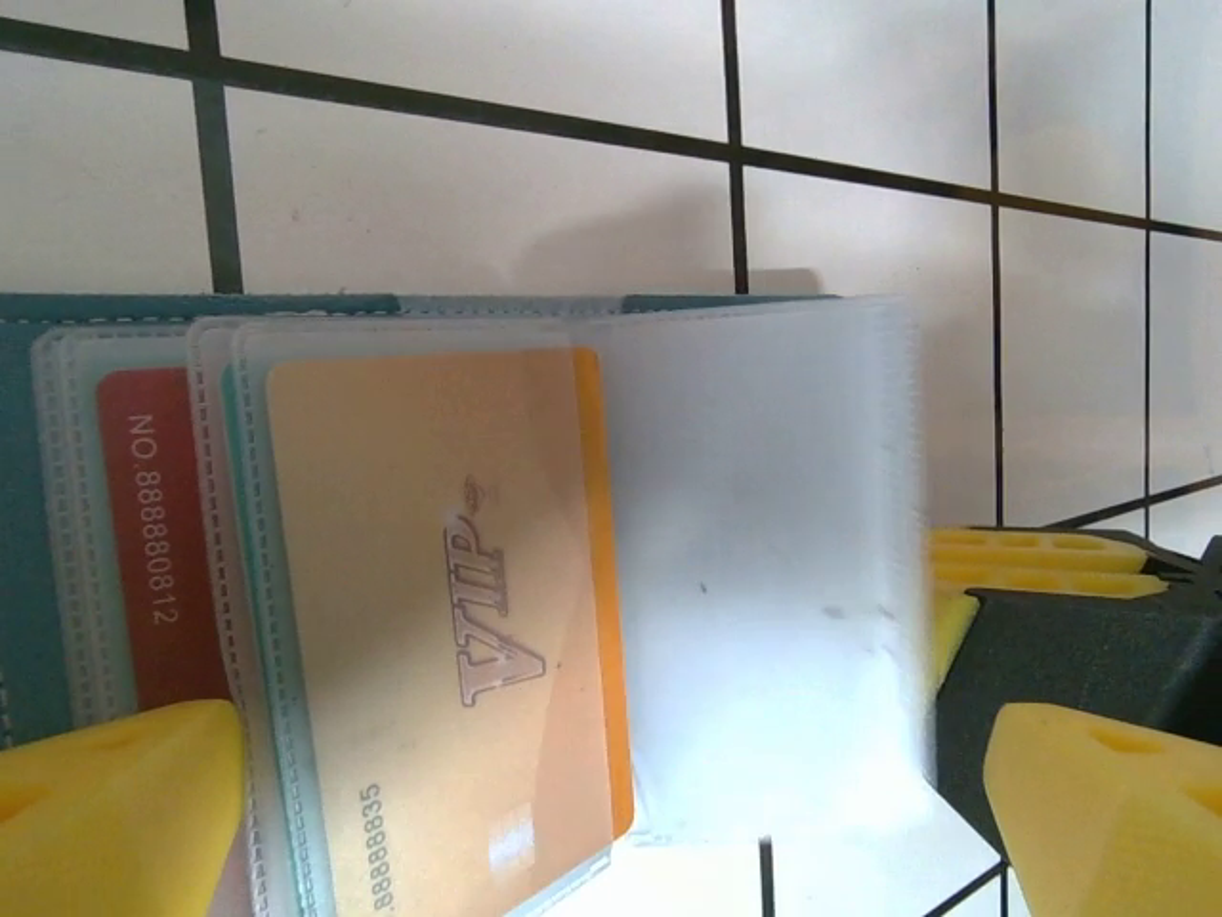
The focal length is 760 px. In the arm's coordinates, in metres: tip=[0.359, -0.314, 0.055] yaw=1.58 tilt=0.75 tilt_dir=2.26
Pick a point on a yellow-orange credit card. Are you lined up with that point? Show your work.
Yellow-orange credit card: at (442, 612)
Going straight down, the gripper lands at: (523, 687)
Offset right in the picture ≈ -0.013 m
Offset up in the picture ≈ 0.013 m
Picture right, in the arm's axes = (cos(yaw), sin(yaw)) = (cos(1.58), sin(1.58)) = (-0.009, 1.000)
Picture up, in the arm's axes = (-sin(yaw), cos(yaw)) = (-1.000, -0.009)
Move = offset right × picture right + offset up × picture up = -0.013 × (-0.009, 1.000) + 0.013 × (-1.000, -0.009) = (-0.013, -0.013) m
Target = tip + move = (0.359, -0.314) + (-0.013, -0.013) = (0.346, -0.327) m
Length of the move = √((-0.013)² + (-0.013)²) = 0.018 m
Lined up (within 0.02 m)? 0.018 < 0.02, so yes
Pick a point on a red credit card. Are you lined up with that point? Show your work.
Red credit card: at (163, 554)
Going straight down, the gripper lands at: (523, 687)
Offset right in the picture ≈ -0.046 m
Offset up in the picture ≈ 0.022 m
Picture right, in the arm's axes = (cos(yaw), sin(yaw)) = (cos(1.58), sin(1.58)) = (-0.009, 1.000)
Picture up, in the arm's axes = (-sin(yaw), cos(yaw)) = (-1.000, -0.009)
Move = offset right × picture right + offset up × picture up = -0.046 × (-0.009, 1.000) + 0.022 × (-1.000, -0.009) = (-0.022, -0.046) m
Target = tip + move = (0.359, -0.314) + (-0.022, -0.046) = (0.337, -0.360) m
Length of the move = √((-0.022)² + (-0.046)²) = 0.051 m
Lined up (within 0.02 m)? 0.051 ≥ 0.02, so no
